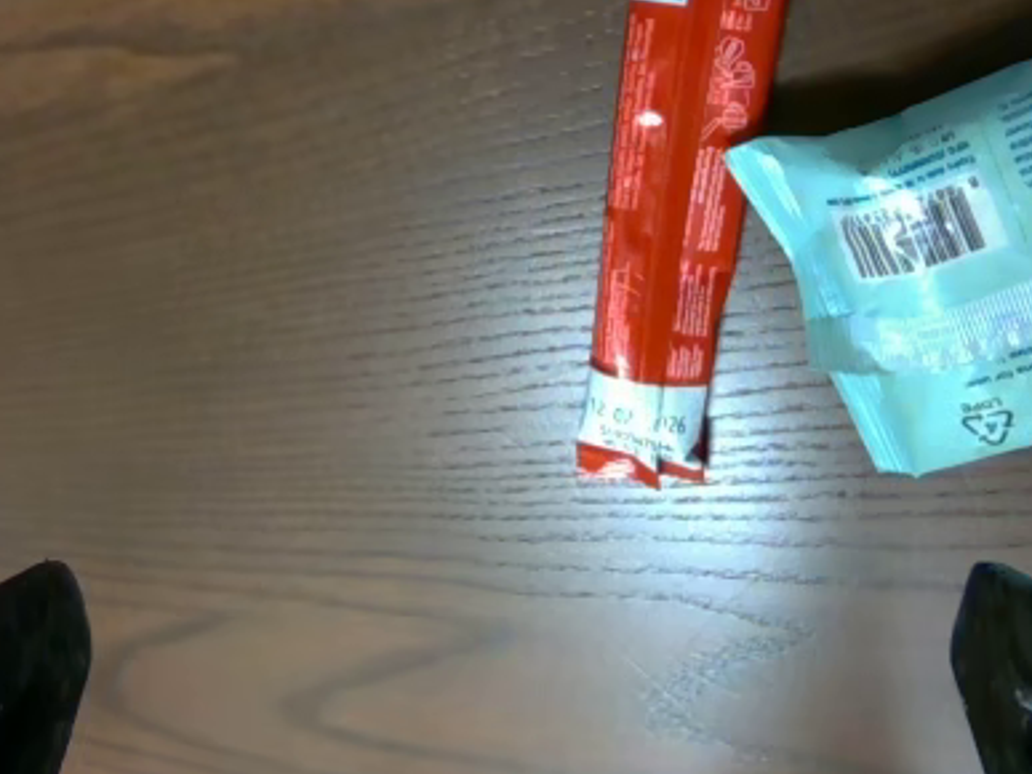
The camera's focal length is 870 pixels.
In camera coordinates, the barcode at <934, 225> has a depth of 6in.
